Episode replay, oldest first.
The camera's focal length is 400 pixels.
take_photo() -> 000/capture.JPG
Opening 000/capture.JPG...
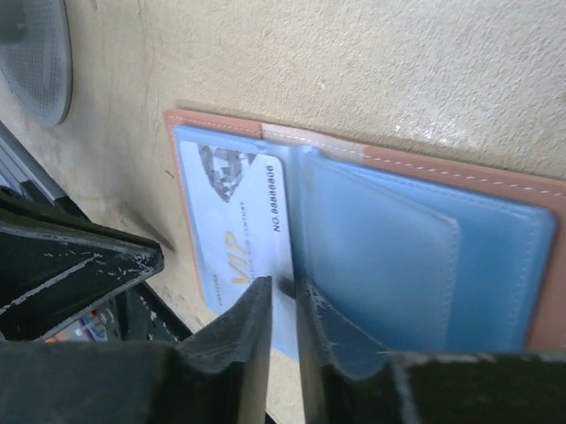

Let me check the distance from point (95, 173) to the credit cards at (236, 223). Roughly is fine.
Best guess: 16 cm.

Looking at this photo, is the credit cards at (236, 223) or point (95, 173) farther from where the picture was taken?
Point (95, 173) is further.

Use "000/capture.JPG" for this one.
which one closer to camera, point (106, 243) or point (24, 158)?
Pretty sure it's point (106, 243).

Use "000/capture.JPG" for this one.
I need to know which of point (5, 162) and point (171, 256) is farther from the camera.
It would be point (5, 162).

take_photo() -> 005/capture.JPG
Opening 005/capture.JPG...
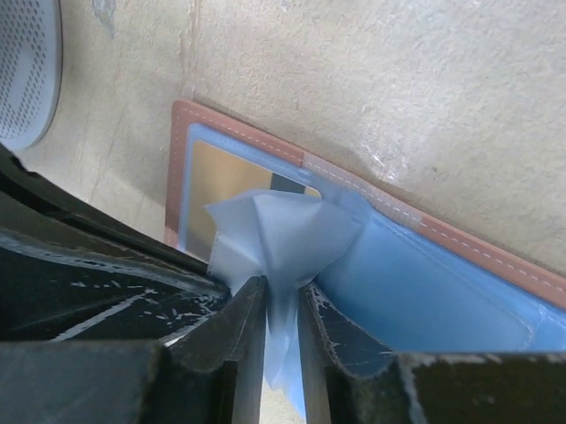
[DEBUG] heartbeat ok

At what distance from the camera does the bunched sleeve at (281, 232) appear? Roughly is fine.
I'd say 13 cm.

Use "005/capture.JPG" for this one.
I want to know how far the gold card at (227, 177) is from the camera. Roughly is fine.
Around 16 cm.

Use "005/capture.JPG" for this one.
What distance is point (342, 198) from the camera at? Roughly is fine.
About 13 cm.

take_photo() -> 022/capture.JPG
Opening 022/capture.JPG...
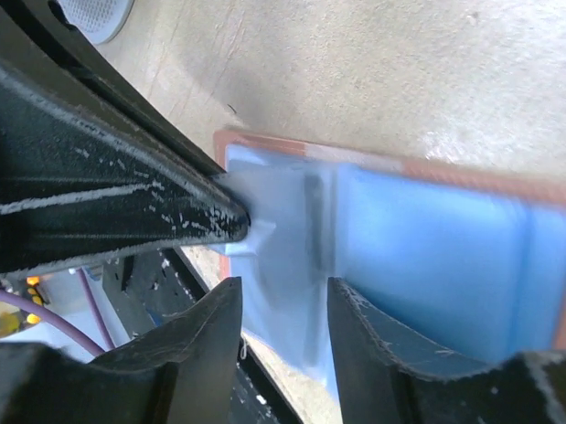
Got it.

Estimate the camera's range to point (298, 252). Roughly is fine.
Somewhere near 16 cm.

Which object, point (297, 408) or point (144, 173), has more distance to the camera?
I think point (297, 408).

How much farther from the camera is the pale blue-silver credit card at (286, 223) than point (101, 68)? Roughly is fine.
The pale blue-silver credit card at (286, 223) is farther by 4 cm.

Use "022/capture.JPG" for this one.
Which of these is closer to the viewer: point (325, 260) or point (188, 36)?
Point (325, 260) is the nearer one.

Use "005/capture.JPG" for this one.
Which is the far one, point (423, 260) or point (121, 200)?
Point (121, 200) is more distant.

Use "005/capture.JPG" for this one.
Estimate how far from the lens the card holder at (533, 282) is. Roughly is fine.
It's about 11 cm away.

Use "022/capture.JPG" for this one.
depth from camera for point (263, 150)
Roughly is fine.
Its depth is about 17 cm.

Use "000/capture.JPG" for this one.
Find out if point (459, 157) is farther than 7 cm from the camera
Yes.

